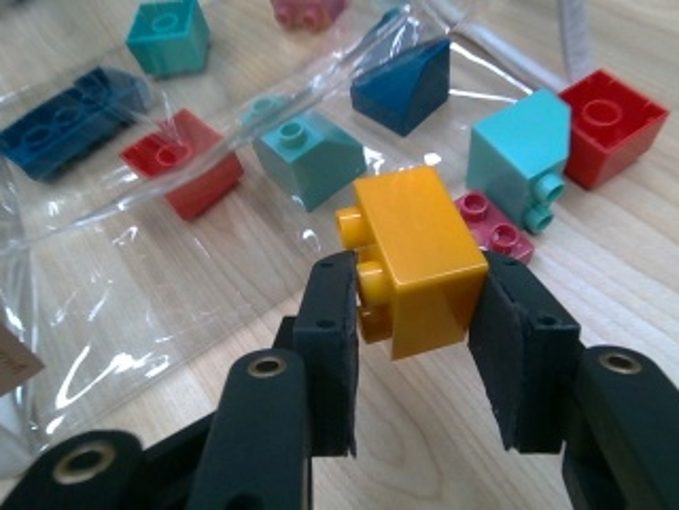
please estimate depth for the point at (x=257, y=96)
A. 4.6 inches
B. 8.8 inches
B
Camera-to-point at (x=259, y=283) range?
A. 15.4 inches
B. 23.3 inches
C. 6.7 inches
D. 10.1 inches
C
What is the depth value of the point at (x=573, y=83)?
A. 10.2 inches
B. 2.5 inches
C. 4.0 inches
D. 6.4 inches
D
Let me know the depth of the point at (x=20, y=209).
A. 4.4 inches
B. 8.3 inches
B
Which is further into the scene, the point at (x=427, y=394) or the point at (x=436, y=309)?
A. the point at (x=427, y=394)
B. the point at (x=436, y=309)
A
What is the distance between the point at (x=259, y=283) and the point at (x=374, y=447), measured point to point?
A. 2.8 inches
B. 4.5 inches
A
